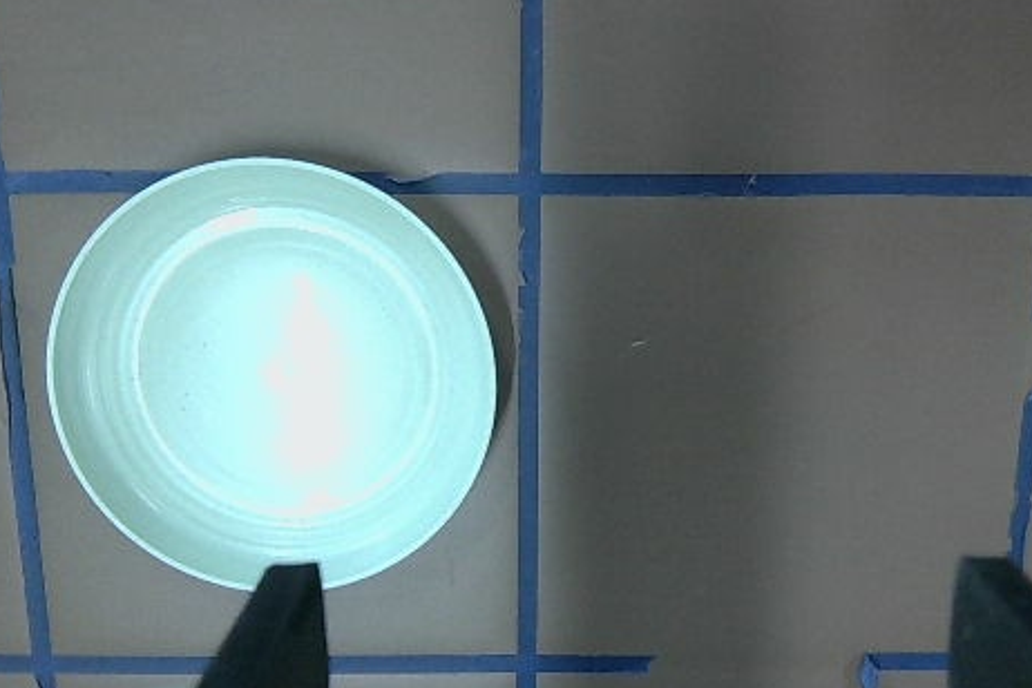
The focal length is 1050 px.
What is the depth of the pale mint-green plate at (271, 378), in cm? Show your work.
Real size ~ 19.5 cm
Edge pixels: (48, 373), (494, 373)
Apparent size = 494 - 48 = 446 px
Depth = focal length * real size / apparent size = 1050 * 19.5 / 446 = 45.9 cm
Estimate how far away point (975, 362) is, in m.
0.484
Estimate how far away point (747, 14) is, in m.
0.450
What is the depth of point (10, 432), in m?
0.485
